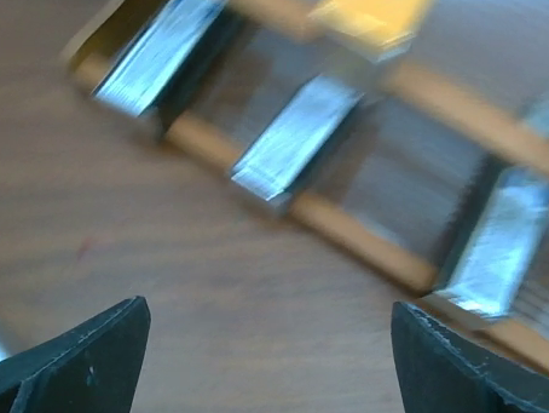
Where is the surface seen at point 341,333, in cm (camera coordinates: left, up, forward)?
(-5.2, -9.9, 36.1)

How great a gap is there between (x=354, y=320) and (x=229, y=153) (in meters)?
0.17

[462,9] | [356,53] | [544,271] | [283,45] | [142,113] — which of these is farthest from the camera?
[283,45]

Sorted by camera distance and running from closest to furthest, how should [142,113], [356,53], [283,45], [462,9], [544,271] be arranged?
[356,53] → [462,9] → [142,113] → [544,271] → [283,45]

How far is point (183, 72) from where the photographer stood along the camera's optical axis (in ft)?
1.23

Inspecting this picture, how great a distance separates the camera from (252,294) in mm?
369

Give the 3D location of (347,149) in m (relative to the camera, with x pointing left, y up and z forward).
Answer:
(-0.064, 0.049, 0.414)

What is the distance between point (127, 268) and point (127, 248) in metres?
0.02

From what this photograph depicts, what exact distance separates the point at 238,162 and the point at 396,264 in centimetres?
14.2

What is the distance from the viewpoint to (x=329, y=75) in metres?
0.24

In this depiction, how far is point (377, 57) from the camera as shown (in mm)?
209

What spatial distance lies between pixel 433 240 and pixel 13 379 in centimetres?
35.4

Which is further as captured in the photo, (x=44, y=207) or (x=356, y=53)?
(x=44, y=207)

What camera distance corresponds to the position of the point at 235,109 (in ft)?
1.38

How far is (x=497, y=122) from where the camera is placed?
0.25 m

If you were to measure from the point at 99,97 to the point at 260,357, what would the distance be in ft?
0.75

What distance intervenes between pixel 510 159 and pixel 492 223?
0.315 ft

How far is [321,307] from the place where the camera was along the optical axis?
36.8 centimetres

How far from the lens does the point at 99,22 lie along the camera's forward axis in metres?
0.41

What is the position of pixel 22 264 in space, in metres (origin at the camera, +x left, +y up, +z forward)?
(0.196, -0.045, 0.371)

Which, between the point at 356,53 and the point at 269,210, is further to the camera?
the point at 269,210

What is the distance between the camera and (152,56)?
36.8 centimetres

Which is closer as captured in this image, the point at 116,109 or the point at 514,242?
the point at 514,242
